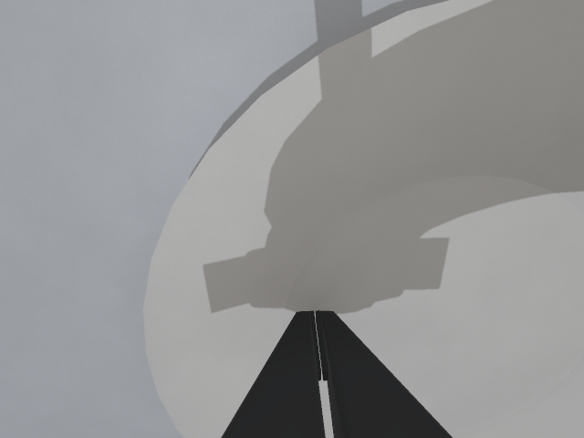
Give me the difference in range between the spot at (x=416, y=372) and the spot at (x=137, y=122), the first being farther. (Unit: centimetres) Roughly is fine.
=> about 4 centimetres
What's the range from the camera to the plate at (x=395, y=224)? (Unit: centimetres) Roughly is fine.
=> about 12 centimetres
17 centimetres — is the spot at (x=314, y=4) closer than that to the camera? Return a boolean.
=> true
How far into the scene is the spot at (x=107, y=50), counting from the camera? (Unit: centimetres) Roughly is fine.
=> about 10 centimetres
